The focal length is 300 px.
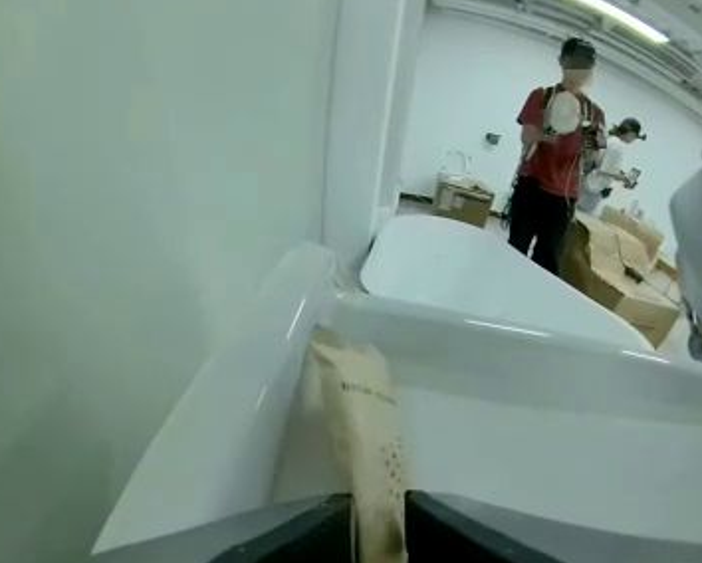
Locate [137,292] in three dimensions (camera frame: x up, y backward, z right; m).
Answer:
(-0.002, -0.271, -0.211)

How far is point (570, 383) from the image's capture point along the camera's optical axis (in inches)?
6.69

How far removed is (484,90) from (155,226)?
3.67 m

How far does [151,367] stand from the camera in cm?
29.1

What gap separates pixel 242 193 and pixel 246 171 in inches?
1.36

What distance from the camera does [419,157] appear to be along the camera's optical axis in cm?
328.6

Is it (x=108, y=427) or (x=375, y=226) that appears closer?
(x=108, y=427)

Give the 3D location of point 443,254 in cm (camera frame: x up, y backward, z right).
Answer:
(12.8, -131.1, 40.4)

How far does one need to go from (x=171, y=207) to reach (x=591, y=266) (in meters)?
1.65

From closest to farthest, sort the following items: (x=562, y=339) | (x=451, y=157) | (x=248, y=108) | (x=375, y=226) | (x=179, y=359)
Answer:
(x=562, y=339) < (x=179, y=359) < (x=248, y=108) < (x=375, y=226) < (x=451, y=157)

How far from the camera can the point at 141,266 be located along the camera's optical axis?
0.27 m

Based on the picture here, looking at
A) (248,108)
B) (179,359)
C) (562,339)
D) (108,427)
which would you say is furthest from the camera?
(248,108)

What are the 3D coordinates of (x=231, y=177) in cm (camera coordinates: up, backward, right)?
(14.9, -41.6, -16.6)

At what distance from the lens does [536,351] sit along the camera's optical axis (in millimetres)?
177

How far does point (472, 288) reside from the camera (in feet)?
3.77

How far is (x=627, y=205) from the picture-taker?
7.462ft

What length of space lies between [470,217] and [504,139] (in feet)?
5.08

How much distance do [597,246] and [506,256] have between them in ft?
2.16

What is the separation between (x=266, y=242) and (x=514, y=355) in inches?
19.83

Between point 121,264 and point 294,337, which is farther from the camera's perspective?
point 121,264

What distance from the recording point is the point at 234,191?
43.6cm

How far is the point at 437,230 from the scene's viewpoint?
1.33m

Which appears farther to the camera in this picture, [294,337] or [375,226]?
[375,226]
